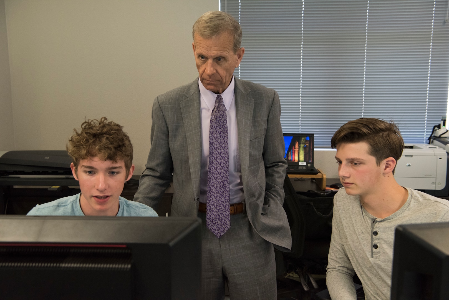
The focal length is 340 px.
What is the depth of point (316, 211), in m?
2.479
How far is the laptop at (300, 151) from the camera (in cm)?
291.4
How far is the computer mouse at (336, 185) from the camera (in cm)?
276.8
